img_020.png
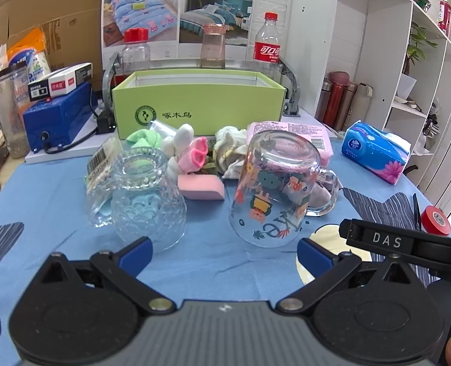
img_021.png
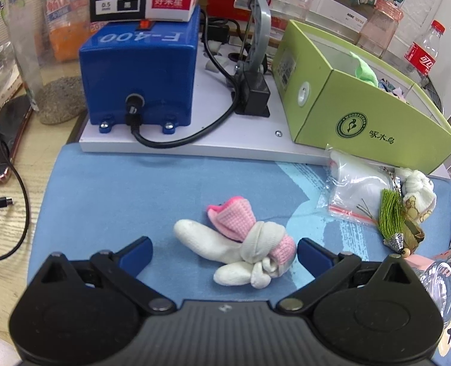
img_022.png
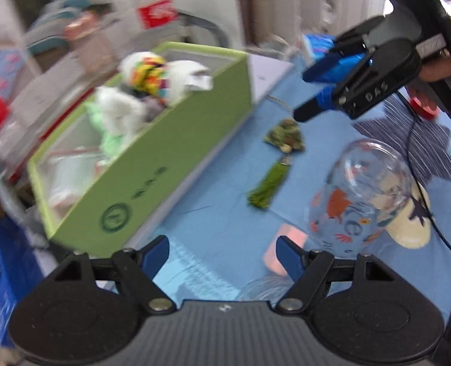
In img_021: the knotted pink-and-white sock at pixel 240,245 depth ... 139 mm
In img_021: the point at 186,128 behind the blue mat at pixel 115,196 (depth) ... 32 mm
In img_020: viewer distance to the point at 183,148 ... 232 mm
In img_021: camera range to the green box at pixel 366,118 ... 177 mm
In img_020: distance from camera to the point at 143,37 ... 369 mm
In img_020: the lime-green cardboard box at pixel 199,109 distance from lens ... 331 mm
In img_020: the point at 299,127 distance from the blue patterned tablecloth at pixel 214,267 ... 209 mm
